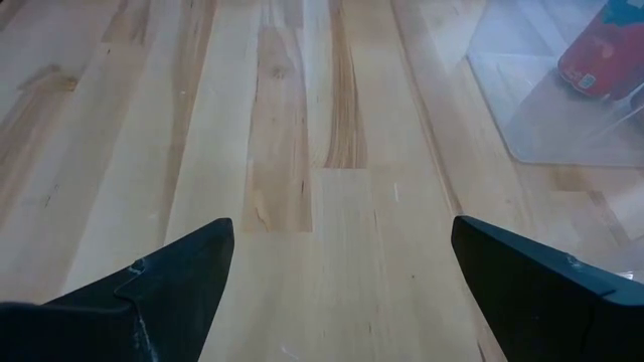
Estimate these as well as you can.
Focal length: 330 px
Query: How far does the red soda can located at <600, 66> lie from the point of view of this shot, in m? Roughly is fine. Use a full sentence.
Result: The camera sees the red soda can located at <600, 66> at a depth of 0.29 m.
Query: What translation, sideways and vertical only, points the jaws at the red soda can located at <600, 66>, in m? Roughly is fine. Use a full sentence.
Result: In the wrist camera view, aligning the jaws with the red soda can located at <600, 66> takes a move of 0.24 m to the right and 0.05 m up.
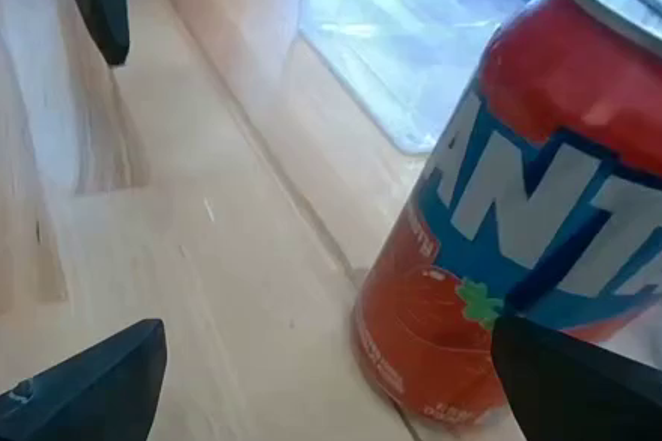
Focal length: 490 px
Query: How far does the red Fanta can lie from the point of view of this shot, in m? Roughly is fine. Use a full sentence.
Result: The camera sees the red Fanta can at a depth of 0.09 m.
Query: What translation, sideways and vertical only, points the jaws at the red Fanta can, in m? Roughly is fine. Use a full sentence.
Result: In the wrist camera view, aligning the jaws with the red Fanta can takes a move of 0.05 m to the right and 0.04 m up.
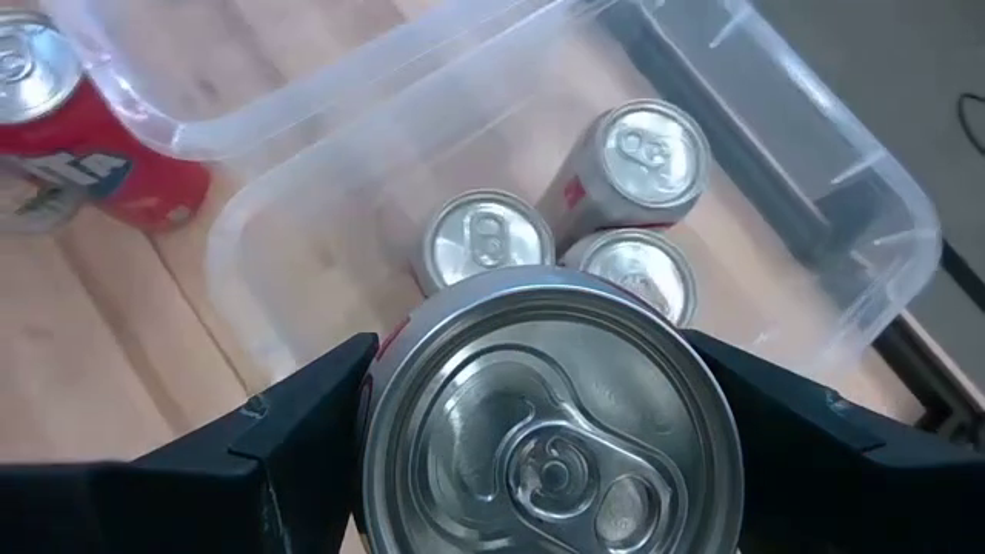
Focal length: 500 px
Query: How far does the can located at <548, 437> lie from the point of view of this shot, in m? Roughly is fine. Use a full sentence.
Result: The camera sees the can located at <548, 437> at a depth of 0.09 m.
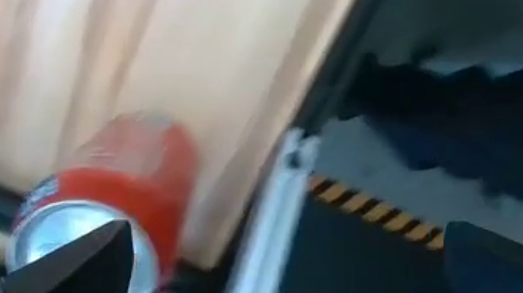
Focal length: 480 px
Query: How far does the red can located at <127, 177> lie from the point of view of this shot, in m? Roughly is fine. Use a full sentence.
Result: The camera sees the red can at a depth of 0.19 m.
